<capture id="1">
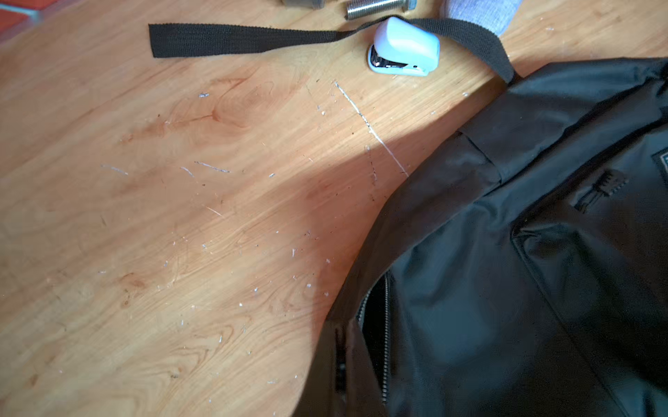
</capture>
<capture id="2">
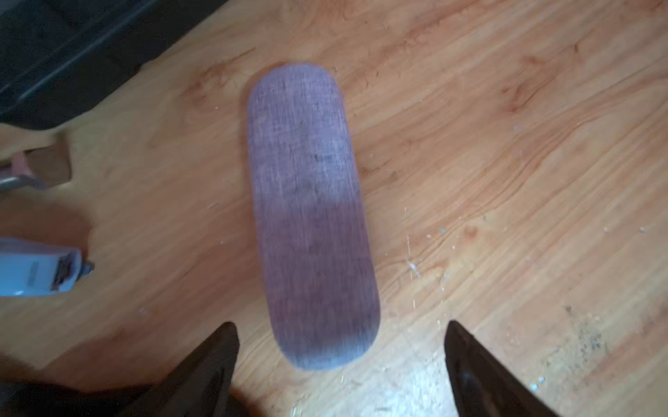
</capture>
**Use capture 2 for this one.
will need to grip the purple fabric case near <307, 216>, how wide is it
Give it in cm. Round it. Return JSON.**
{"value_cm": 7}

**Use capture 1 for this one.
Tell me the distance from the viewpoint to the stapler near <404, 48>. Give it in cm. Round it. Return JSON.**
{"value_cm": 20}

